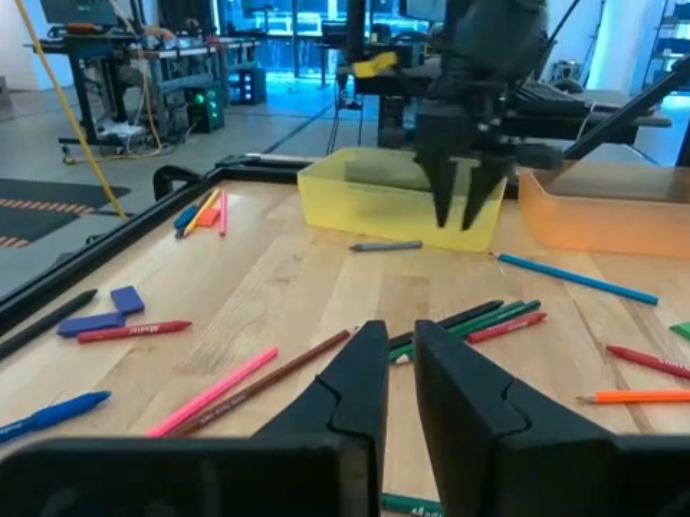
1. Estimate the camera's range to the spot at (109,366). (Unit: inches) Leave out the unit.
14.0
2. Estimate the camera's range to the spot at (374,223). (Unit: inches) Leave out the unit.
22.8
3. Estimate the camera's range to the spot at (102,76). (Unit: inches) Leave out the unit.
165.9
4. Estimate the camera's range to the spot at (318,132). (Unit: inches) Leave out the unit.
194.8
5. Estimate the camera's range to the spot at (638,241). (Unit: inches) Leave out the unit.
21.1
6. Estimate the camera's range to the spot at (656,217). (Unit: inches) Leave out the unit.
20.4
